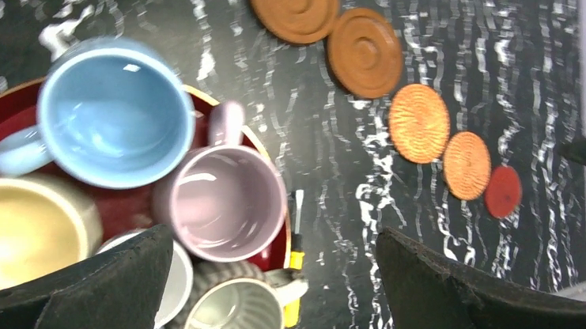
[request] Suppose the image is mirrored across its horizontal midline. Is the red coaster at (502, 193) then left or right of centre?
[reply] Right
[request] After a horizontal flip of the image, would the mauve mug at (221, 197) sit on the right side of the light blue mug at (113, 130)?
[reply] No
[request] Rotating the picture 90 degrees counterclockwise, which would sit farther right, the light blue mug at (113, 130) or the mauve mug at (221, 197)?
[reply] The mauve mug
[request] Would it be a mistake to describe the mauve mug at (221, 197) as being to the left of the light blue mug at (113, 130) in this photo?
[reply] Yes
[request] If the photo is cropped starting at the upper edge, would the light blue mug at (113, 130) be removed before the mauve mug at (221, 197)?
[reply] Yes
